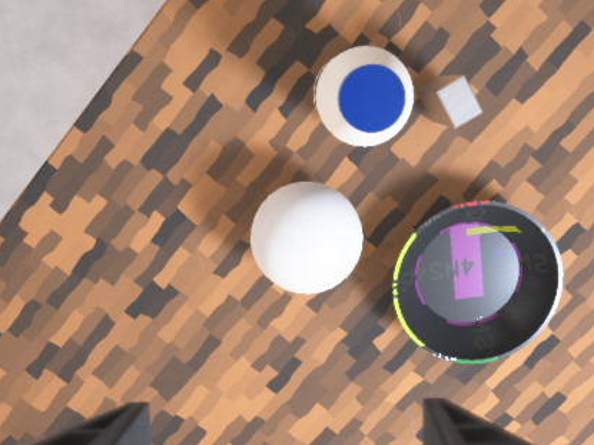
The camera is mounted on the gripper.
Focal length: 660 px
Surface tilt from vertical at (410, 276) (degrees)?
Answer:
38 deg
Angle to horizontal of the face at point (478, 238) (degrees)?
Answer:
0 deg
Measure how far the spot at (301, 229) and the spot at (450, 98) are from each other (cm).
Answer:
10.4 centimetres
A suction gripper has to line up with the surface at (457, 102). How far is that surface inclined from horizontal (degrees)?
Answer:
0 deg
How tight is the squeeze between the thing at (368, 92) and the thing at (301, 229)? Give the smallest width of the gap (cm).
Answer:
3.0 centimetres
